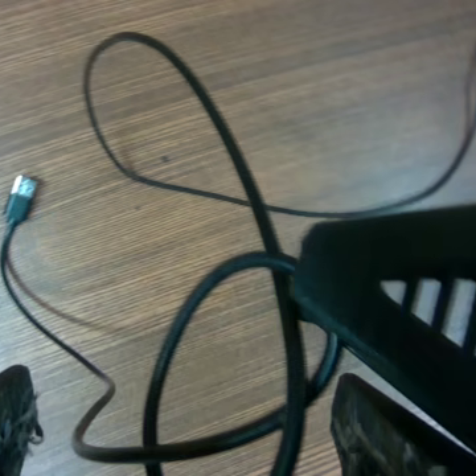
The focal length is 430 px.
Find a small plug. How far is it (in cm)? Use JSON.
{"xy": [23, 192], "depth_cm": 29.3}
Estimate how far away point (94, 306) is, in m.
0.30
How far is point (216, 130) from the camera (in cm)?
31.8
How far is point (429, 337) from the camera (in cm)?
6.6
